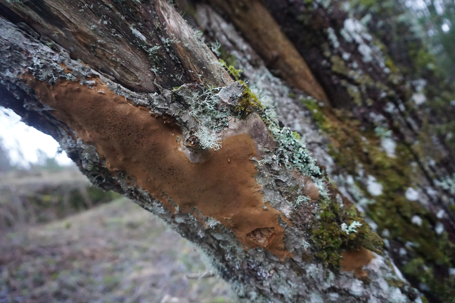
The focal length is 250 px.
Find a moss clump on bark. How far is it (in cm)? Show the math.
Position in the image: (341, 236)
Edges: (320, 224), (381, 247)
Apparent span = √((381 - 320)² + (247 - 224)²) = 65 px
Real span ≈ 5.1 cm
Distance = focal length × real span / apparent span = 250 × 5.1 / 65 = 19.6 cm
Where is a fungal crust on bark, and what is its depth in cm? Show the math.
Position in the image: (167, 160)
Edges: (23, 75), (289, 255)
Apparent span = √((289 - 23)² + (255 - 75)²) = 321 px
Real span ≈ 23.6 cm
Distance = focal length × real span / apparent span = 250 × 23.6 / 321 = 18.4 cm
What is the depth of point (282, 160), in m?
0.193
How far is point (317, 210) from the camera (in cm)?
19.7
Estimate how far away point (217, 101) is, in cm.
18.0
